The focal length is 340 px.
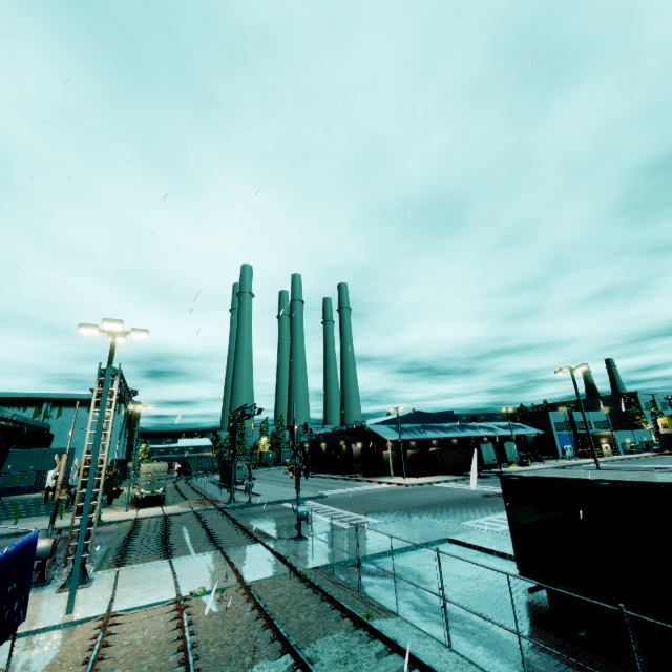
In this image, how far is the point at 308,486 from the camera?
47312 millimetres

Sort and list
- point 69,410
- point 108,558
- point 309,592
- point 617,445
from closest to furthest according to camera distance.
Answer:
point 309,592 → point 108,558 → point 69,410 → point 617,445

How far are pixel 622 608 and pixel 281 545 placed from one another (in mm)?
15751

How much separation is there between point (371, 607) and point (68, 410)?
64.6m

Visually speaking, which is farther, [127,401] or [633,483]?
[127,401]

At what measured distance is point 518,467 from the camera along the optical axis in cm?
5562

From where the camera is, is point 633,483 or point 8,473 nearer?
point 633,483

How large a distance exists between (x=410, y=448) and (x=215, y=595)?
167 ft

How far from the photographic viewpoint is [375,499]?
32.8m

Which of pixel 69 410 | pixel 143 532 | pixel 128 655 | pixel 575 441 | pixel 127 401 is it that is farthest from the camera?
pixel 575 441

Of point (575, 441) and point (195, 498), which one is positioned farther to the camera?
point (575, 441)

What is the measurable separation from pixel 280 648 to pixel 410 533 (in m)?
11.9

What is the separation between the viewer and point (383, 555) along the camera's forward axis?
15.5 metres

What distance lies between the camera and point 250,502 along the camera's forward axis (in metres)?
32.8

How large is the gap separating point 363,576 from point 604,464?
61.9m

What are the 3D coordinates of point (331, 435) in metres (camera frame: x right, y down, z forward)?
(-0.95, 19.92, 67.44)

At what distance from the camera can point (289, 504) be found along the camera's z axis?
107 ft

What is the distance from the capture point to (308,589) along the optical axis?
11.8m

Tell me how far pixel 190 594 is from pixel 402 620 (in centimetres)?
747

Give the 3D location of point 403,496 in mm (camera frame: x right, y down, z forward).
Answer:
(6815, 16114, 33812)

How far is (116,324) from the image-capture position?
1316 centimetres

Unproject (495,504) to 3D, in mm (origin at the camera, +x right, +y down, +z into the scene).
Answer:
(12694, 13448, 26812)

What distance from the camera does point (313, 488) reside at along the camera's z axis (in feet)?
146
